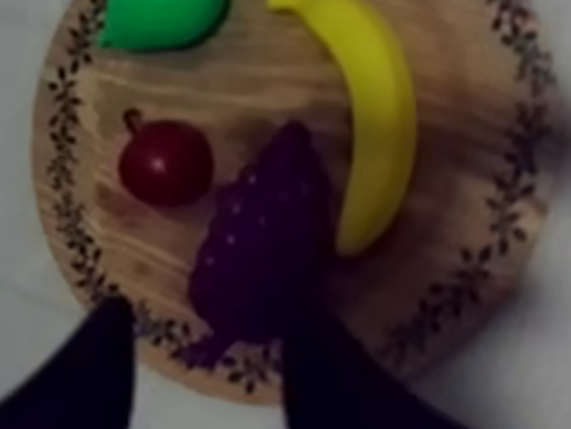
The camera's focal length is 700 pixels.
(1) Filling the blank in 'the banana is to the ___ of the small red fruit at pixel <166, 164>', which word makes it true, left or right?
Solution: Right.
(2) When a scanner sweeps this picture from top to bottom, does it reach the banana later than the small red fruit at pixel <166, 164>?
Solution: No.
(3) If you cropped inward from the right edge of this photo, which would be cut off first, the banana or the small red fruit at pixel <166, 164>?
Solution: The banana.
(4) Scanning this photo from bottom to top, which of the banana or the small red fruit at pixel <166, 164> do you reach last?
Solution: The banana.
